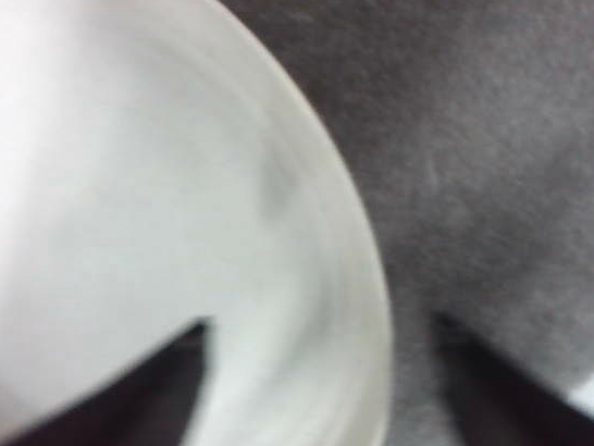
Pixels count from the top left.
Is the surface at (x=5, y=316) less than 100 millimetres from the camera? Reply YES or NO. NO.
Of the surface at (x=322, y=433) and the surface at (x=285, y=62), which one is farther from the camera? The surface at (x=322, y=433).
What's the range from the camera to the surface at (x=81, y=52)? A rough figure will do. Spell it out. One hundred thirty-eight millimetres.
Who is nearer to the camera, the surface at (x=87, y=430) or the surface at (x=187, y=190)? The surface at (x=87, y=430).
Distance from the surface at (x=81, y=52) to the surface at (x=5, y=316)? A rough figure will do. Spell it out. One hundred three millimetres.
